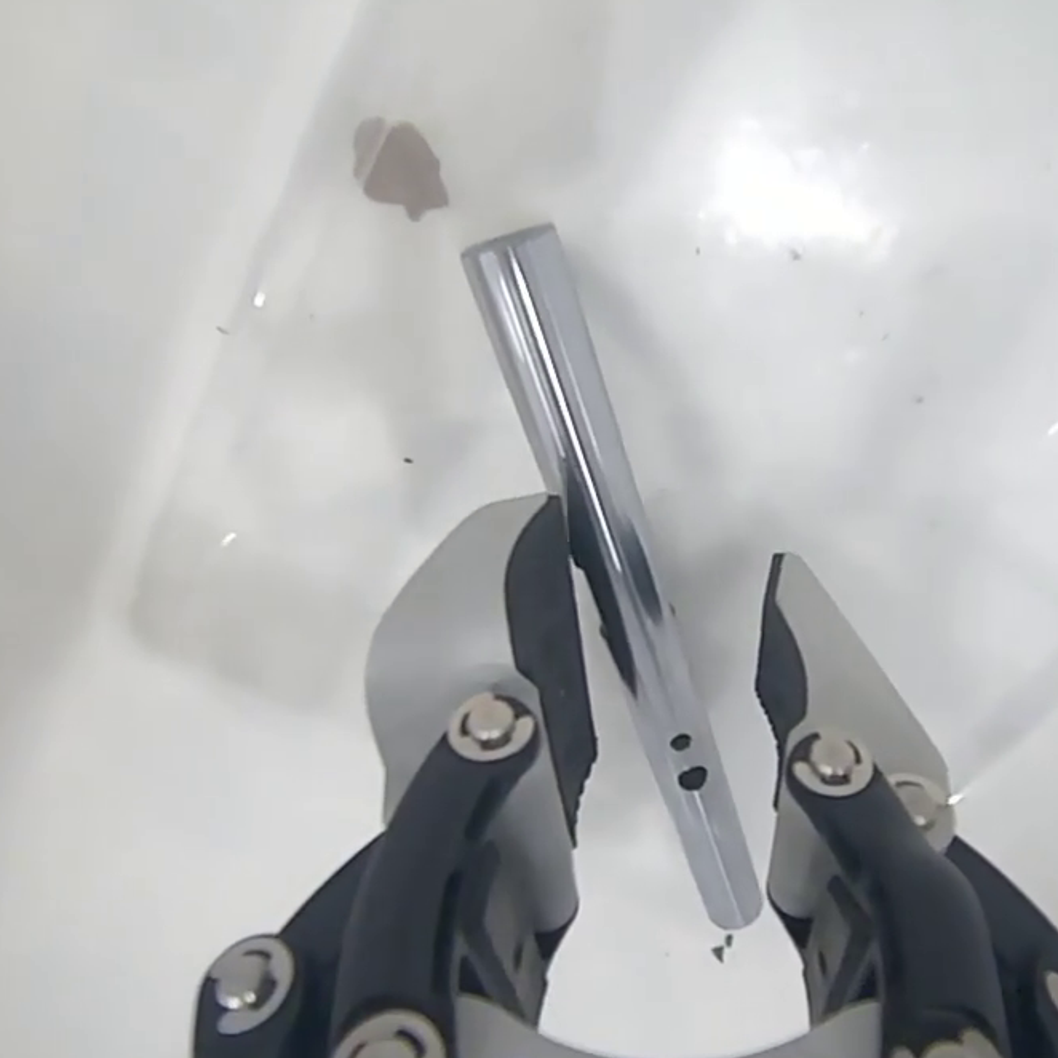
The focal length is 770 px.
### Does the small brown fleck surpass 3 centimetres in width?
no

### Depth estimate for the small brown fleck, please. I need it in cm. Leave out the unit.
10.5

